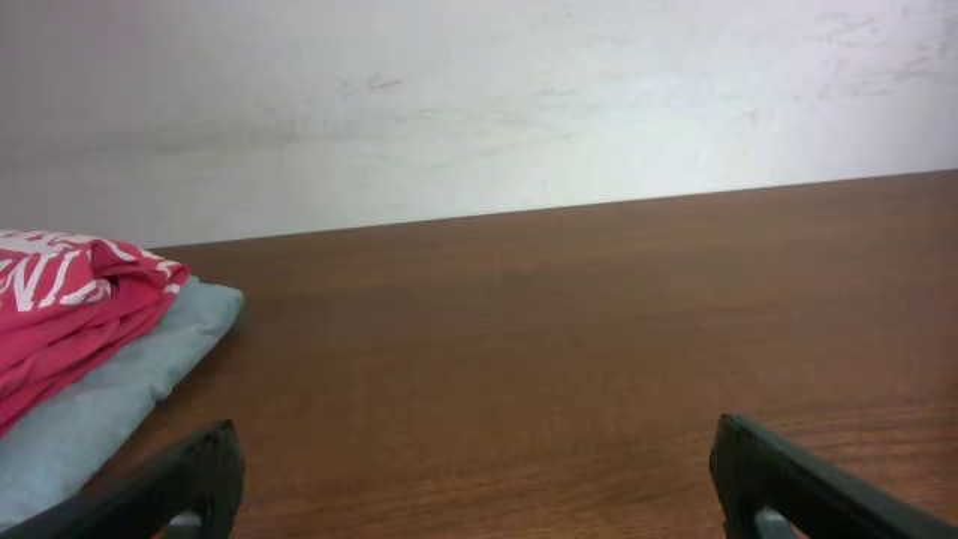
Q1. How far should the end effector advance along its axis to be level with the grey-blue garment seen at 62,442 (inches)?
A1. 5.4 inches

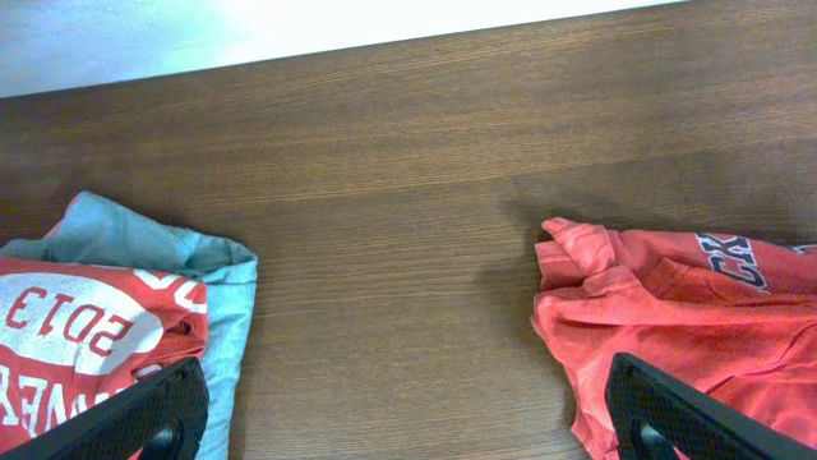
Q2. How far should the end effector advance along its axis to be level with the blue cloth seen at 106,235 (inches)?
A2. 9.8 inches

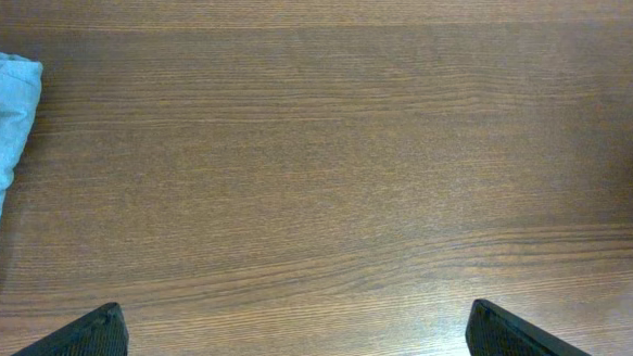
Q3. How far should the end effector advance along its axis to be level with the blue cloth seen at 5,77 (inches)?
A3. 8.7 inches

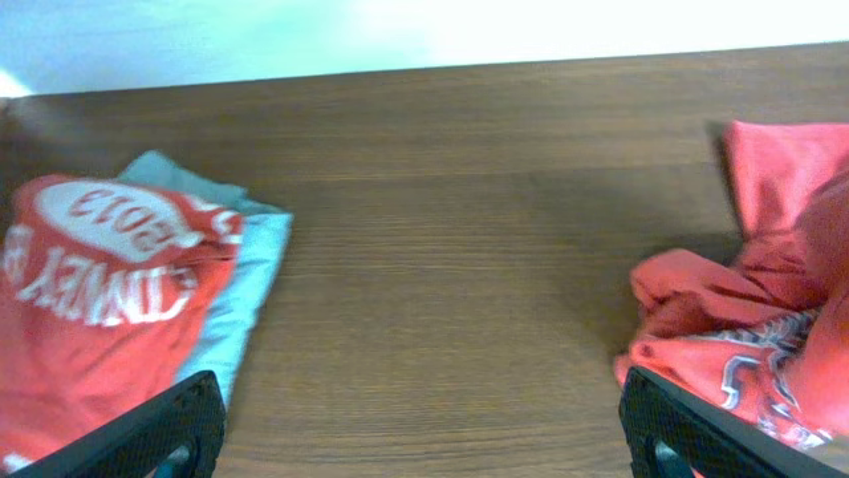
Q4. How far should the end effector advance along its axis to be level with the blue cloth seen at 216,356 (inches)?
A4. 8.1 inches

